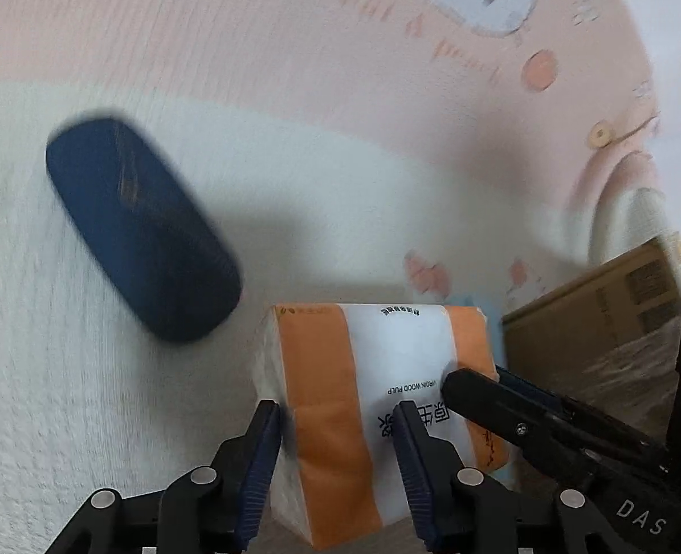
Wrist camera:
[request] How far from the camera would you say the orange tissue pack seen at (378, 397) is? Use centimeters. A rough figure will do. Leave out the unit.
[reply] 12
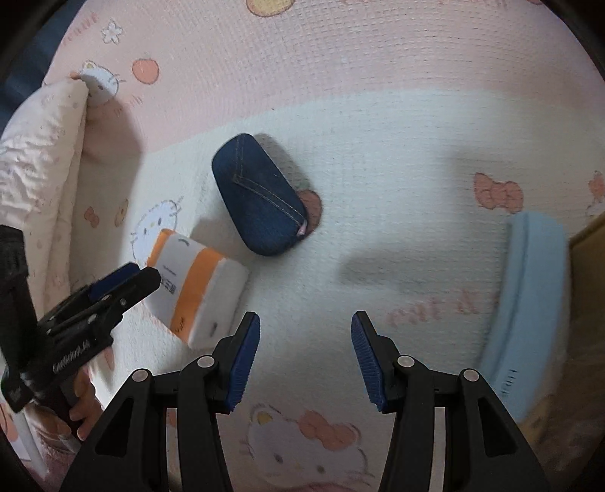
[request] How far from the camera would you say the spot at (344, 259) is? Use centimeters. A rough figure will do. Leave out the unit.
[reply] 18
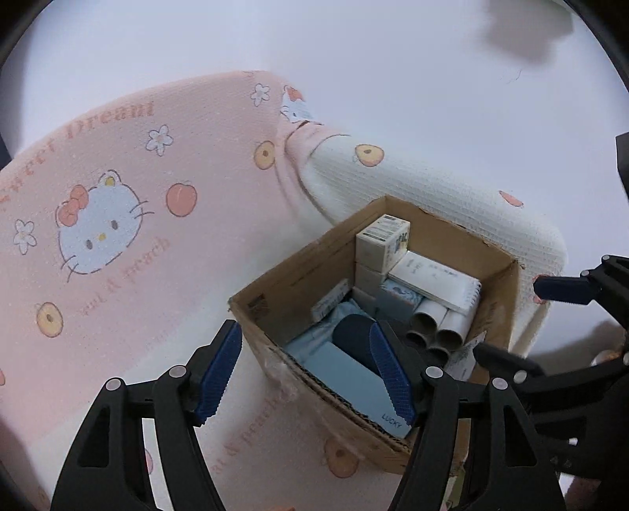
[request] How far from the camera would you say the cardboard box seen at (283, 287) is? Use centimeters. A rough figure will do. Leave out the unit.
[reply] 29
